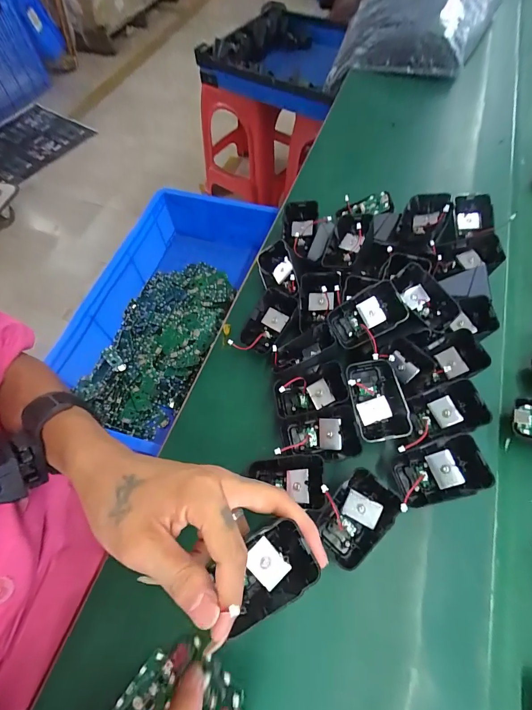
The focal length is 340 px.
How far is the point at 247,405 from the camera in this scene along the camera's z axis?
13.51 inches

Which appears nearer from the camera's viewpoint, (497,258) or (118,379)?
(497,258)

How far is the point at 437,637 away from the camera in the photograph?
9.77 inches

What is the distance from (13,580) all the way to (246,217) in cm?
82.4

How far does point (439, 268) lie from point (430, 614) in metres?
0.326

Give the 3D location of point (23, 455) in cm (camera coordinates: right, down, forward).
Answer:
(-18.8, 7.8, 26.0)

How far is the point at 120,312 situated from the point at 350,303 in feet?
2.176

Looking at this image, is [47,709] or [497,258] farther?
[497,258]

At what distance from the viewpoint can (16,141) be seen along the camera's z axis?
189.5cm

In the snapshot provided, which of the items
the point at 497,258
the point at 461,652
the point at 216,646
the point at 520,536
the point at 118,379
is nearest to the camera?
the point at 216,646

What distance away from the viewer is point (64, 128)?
2.016 meters

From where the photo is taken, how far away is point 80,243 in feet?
5.284

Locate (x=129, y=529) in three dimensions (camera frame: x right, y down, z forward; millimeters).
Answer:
(-77, 99, 191)

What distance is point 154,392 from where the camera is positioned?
0.755m

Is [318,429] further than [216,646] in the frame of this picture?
Yes

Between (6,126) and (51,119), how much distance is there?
0.246m

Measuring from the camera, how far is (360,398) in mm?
311

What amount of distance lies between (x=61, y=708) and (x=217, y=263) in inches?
36.89

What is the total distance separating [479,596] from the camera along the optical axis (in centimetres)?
26.3

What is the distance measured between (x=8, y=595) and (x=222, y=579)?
0.819ft

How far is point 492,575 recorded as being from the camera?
0.880ft

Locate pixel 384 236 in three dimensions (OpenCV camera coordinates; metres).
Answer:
(0.138, -0.139, 0.394)

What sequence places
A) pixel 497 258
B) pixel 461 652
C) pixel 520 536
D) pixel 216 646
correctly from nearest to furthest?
pixel 216 646, pixel 461 652, pixel 520 536, pixel 497 258
